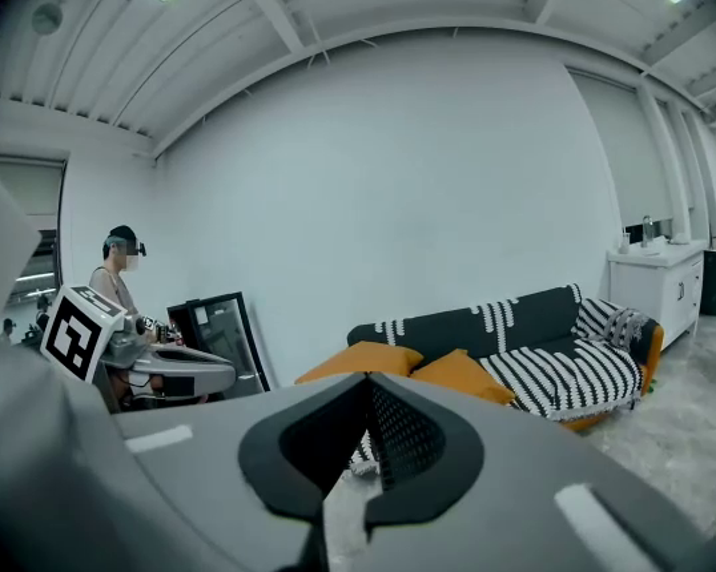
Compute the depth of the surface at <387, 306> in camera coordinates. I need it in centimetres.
125.7 centimetres.
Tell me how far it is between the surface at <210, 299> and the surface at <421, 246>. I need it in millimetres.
1431 millimetres.
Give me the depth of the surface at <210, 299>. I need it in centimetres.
122.8 centimetres.
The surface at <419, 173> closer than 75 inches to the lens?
Yes.
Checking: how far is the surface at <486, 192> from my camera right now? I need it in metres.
1.004 metres.
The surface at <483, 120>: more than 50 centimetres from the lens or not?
Yes.
